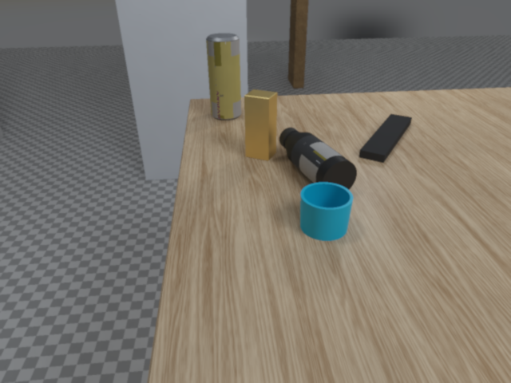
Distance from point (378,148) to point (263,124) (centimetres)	16.5
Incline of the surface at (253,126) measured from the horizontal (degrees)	90
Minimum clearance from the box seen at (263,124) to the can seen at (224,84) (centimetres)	12.0
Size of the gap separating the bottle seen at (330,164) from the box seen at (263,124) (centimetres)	0.5
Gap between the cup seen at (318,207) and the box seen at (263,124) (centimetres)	13.5
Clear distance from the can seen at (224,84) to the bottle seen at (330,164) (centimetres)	15.0
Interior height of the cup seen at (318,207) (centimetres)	3.5
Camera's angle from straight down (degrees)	59
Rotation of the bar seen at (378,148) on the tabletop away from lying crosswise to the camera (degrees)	59
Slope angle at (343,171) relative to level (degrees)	90
